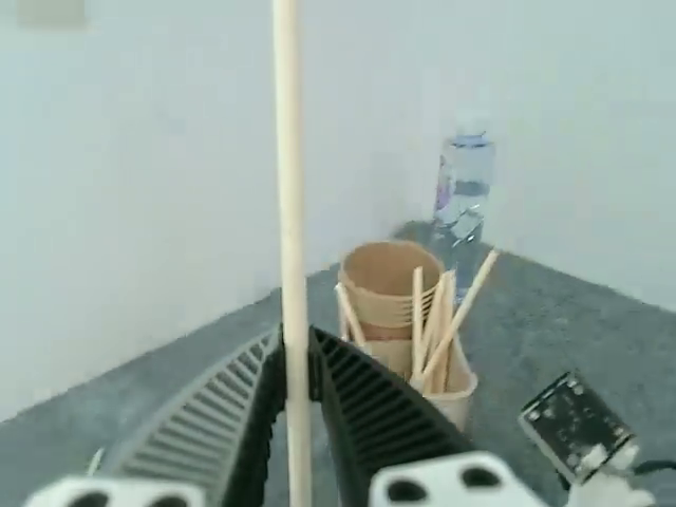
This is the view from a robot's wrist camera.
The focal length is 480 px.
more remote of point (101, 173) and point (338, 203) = point (338, 203)
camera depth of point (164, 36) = 44.2 centimetres
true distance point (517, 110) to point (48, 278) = 60.8 centimetres
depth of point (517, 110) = 66.5 centimetres
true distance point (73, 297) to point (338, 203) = 37.0 centimetres
